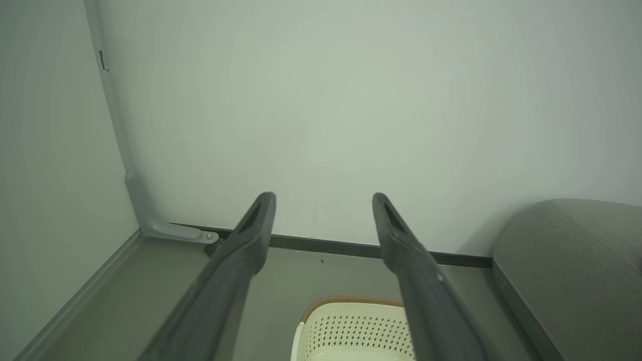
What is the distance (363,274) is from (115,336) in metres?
0.587

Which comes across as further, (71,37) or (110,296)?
(110,296)

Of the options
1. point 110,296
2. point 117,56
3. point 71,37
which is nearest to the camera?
point 71,37

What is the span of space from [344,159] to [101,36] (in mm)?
539

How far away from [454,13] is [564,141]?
402 millimetres

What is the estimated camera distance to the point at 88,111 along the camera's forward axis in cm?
42.5

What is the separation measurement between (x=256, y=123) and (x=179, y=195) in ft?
0.985

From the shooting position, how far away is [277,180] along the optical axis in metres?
0.608

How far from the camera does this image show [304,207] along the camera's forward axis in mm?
652

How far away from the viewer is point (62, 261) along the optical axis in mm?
414

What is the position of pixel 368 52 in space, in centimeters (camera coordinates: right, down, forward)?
(8.8, -26.9, 45.9)

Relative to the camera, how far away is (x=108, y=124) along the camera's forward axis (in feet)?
1.557

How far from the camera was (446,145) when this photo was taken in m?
0.554

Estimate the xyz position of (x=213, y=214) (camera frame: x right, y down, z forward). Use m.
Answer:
(-0.300, 0.062, 0.662)

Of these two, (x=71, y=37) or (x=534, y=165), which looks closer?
(x=71, y=37)

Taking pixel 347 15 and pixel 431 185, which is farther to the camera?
pixel 431 185

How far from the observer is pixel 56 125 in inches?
14.59

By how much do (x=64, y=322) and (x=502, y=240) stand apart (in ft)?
3.322

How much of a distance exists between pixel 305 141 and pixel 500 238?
59.2cm

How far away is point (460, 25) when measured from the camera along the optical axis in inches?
16.98

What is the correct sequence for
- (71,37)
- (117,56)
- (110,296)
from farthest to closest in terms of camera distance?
(110,296) → (117,56) → (71,37)

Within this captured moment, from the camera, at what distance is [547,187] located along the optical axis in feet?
1.978

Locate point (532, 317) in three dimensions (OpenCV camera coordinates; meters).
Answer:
(0.477, 0.285, 0.524)
